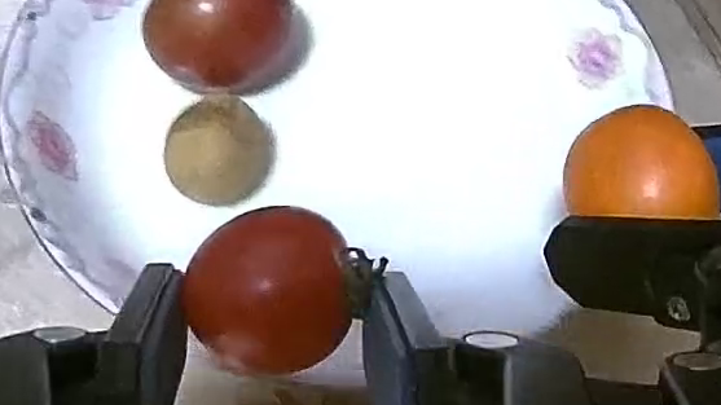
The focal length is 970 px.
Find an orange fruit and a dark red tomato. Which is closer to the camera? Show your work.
Orange fruit: at (640, 159), depth ≈ 17.4 cm
Dark red tomato: at (266, 287), depth ≈ 13.8 cm
Depths: 13.8 < 17.4
Answer: dark red tomato
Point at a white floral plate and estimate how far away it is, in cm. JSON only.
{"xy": [466, 42], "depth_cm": 29.5}
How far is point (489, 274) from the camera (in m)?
0.24
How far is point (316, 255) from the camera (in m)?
0.14
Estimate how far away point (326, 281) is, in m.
0.14
